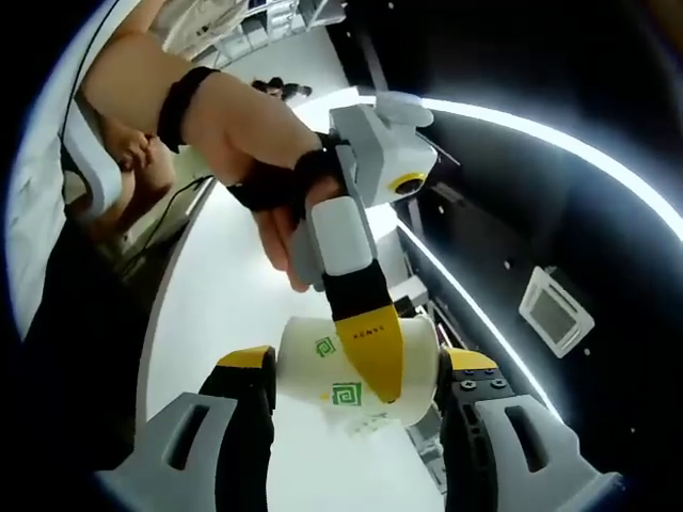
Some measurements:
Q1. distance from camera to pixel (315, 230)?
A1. Roughly 9.5 centimeters.

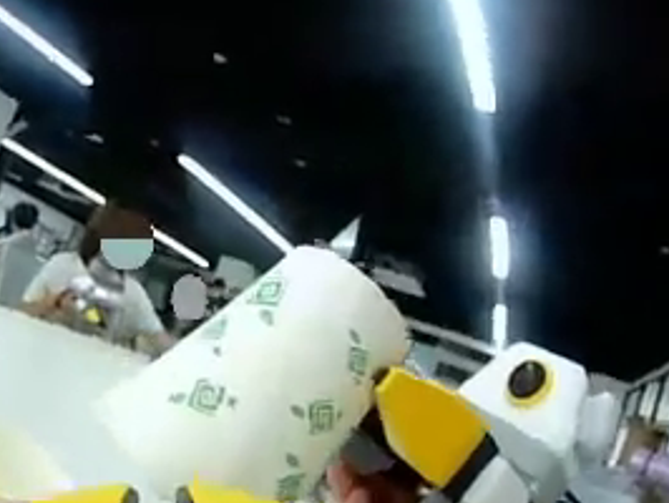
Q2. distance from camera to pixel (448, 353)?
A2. Roughly 649.4 centimeters.

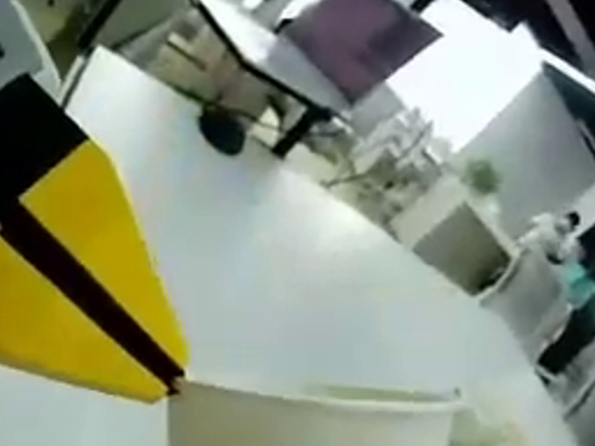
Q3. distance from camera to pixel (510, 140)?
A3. Roughly 543.8 centimeters.

